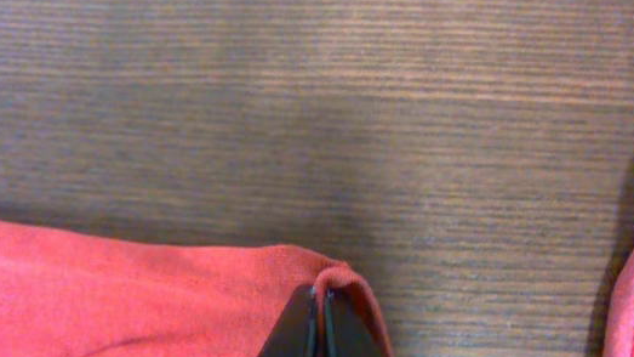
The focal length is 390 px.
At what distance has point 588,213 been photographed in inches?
4.50

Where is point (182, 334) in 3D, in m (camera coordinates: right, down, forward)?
(-0.035, 0.040, 0.102)

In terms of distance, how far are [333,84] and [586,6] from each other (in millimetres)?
93

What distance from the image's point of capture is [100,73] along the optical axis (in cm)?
12.2

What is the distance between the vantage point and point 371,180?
0.115 metres

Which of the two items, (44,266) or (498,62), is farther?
(498,62)

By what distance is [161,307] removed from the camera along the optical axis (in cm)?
10.3

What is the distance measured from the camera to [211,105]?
12.0cm

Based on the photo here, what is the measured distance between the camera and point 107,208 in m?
0.111

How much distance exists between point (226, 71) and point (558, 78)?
10.7 centimetres

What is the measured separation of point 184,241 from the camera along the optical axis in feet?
0.360

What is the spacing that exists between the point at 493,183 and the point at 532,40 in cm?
5.3

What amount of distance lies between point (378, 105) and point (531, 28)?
61mm

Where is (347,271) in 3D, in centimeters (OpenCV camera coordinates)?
(0.8, 2.5, 10.6)

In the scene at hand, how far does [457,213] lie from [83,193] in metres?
0.108

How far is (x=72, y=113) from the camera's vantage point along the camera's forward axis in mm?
118

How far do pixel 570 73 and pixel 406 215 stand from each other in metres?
0.074

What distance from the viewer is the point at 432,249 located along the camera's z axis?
11.1 centimetres

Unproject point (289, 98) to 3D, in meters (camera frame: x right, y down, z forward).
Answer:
(-0.009, -0.025, 0.121)
